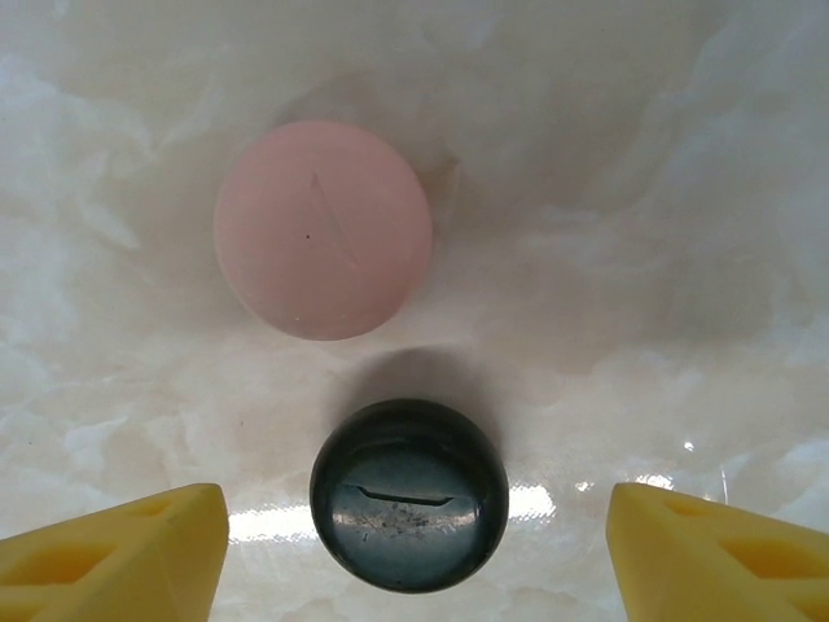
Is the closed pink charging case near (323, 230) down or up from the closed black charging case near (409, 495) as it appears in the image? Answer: up
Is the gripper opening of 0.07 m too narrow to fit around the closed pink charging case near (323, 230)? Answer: nope
